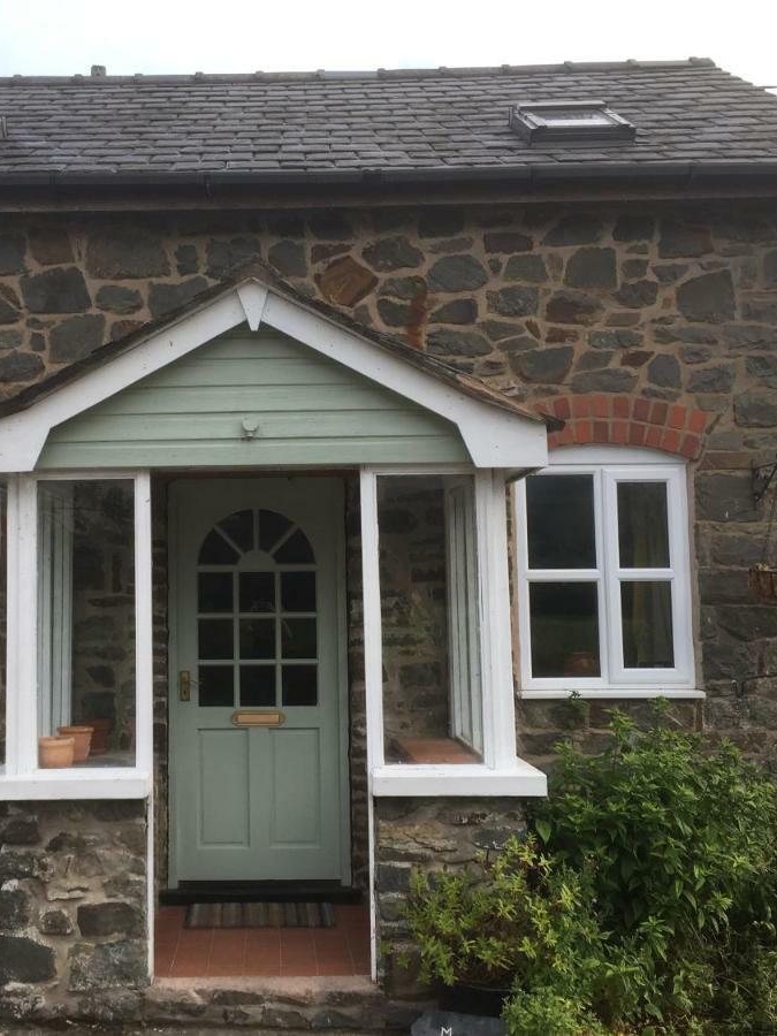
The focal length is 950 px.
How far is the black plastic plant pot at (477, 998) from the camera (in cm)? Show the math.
Opposite edges: (434, 994), (505, 1002)
Actual span: about 31.4 cm
Span in pixels = sqrt((505 - 434)^2 + (1002 - 994)^2) = 71 px
Depth = focal length * actual span / span in pixels = 950 * 31.4 / 71 = 420.1 cm
